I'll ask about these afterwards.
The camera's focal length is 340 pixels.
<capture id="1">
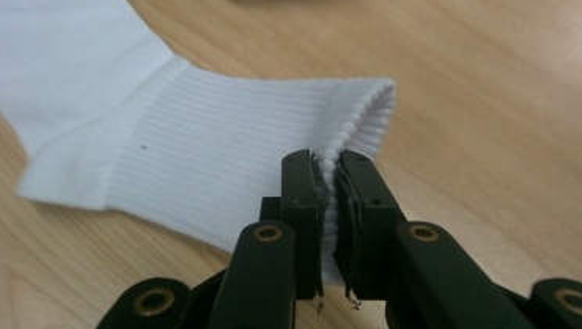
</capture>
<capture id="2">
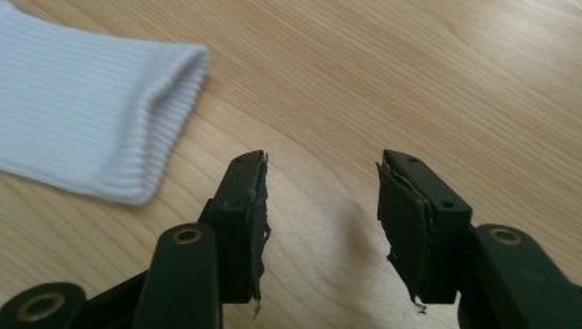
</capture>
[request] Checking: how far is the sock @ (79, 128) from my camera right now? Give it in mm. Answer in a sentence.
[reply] The sock @ (79, 128) lies at roughly 135 mm from the camera.
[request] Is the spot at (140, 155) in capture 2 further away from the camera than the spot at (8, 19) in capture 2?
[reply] no
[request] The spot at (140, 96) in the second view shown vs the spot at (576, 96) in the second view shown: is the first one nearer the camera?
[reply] yes
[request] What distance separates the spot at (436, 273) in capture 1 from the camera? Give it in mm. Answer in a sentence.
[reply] The distance between the camera and the spot at (436, 273) in capture 1 comes out to 58 mm.
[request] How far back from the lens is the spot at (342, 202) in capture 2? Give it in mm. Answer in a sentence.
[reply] From where the picture was taken, the spot at (342, 202) in capture 2 is about 132 mm away.
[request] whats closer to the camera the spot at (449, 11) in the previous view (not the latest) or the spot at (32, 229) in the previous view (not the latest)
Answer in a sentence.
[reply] Depth-wise, of the spot at (449, 11) in the previous view (not the latest) and the spot at (32, 229) in the previous view (not the latest), the nearer is the spot at (32, 229) in the previous view (not the latest).
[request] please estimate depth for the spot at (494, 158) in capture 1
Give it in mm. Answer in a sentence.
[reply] The scene depth at the spot at (494, 158) in capture 1 is 138 mm.
